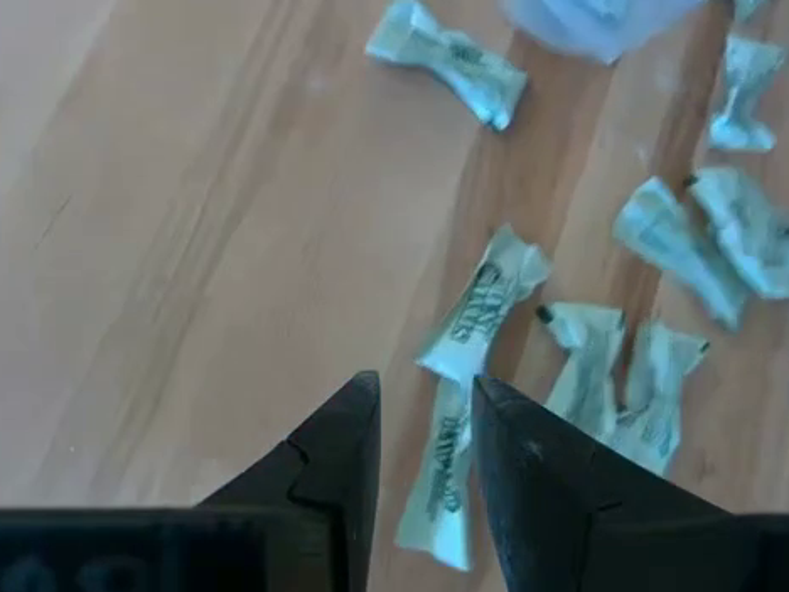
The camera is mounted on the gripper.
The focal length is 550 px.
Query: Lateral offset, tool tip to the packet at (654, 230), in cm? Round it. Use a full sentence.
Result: The sideways correction needed to align the end effector with the packet at (654, 230) is 9 cm to the right.
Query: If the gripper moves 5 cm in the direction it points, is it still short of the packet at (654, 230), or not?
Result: yes
